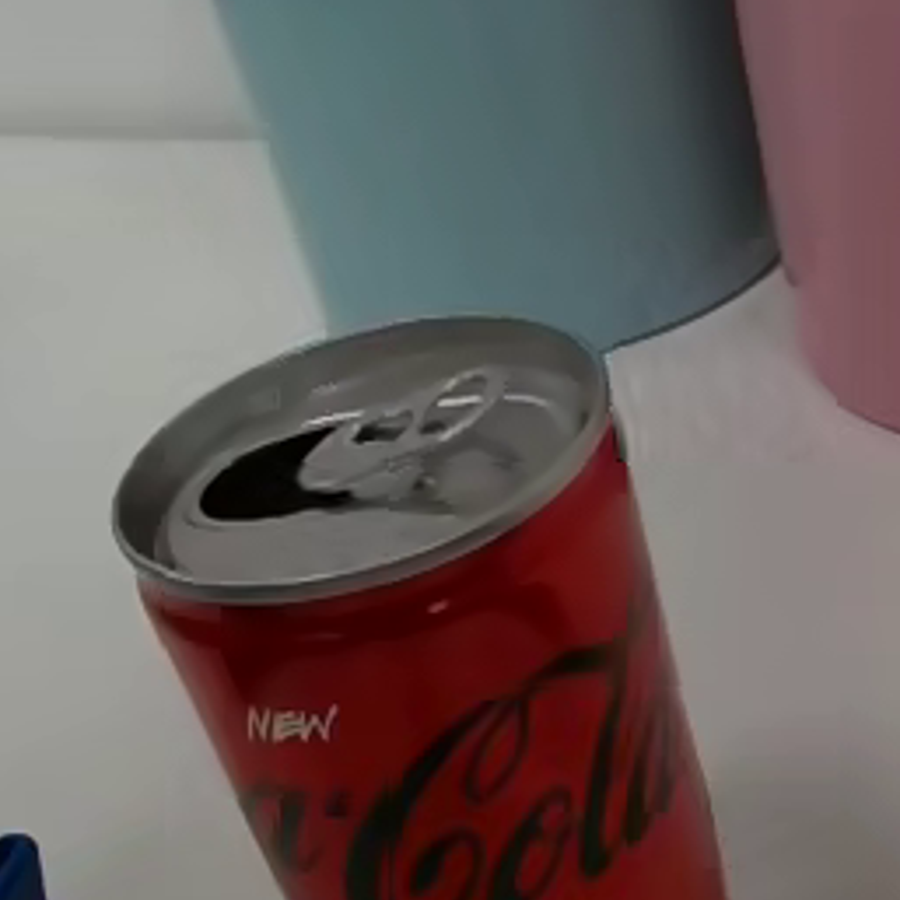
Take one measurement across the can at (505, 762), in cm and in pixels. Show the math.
Actual span ≈ 4.8 cm
Endpoints: (254, 830), (684, 715)
Span in the image = √((684 − 254)² + (830 − 715)²) = 445 px
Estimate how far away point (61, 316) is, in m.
0.499
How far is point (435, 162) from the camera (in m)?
0.355
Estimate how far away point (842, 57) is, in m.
0.272
